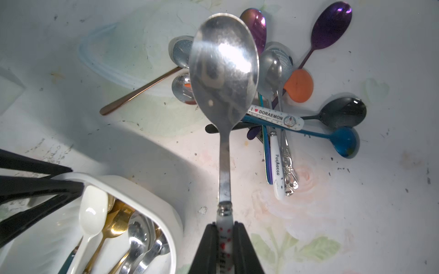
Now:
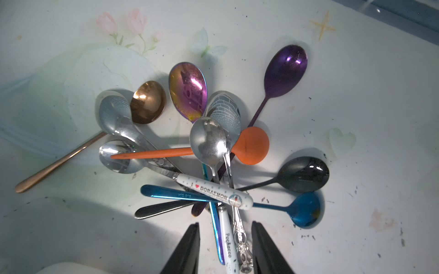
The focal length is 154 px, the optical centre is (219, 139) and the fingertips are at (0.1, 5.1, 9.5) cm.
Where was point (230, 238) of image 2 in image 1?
[279, 159]
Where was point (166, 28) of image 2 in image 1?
out of view
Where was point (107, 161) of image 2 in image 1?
[178, 91]
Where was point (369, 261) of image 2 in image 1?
[398, 194]
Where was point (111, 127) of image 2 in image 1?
[183, 64]
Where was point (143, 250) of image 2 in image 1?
[201, 170]
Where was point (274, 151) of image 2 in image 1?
[316, 94]
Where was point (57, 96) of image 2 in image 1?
[137, 39]
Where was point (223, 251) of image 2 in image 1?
[272, 170]
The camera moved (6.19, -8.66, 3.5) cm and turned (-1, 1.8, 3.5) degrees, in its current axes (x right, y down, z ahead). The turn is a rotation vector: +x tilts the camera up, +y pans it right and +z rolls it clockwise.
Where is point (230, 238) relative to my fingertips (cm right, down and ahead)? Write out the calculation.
Same point in image 1: (279, 159)
Lens distortion: small
Corrected for the turn = (279, 159) rotated by (1, -1.8, -3.5) degrees = (274, 153)
Parallax in y = 153 - 238 = -85 px
Pixels from centre = 153 - 139 = 14 px
Depth = (focal length * move down - pixels from centre * move ahead) / parallax = (154 * (-8.66) - 14 * 3.5) / (-85) = (-1333.64 - 49) / (-85) = -1382.64 / (-85) = 16.3 cm
Right of the camera ≈ 1.1 cm
Down from the camera ≈ 9.9 cm
Offset = (right, down, depth) - fingertips = (1.1, 9.9, 16.3) - (0.1, 5.1, 9.5) = (1.0, 4.8, 6.8) cm
If I closed now, would that point be between the fingertips? no
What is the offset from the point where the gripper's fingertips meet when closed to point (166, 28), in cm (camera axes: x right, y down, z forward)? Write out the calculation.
Same point in image 1: out of view, so can't triangulate
Depth ≈ 19.5 cm
Right of the camera ≈ -6.8 cm
Down from the camera ≈ -13.1 cm
Offset = (right, down, depth) - fingertips = (-6.8, -13.1, 19.5) - (0.1, 5.1, 9.5) = (-6.9, -18.2, 10.0) cm
If I closed now, would that point be between the fingertips? no
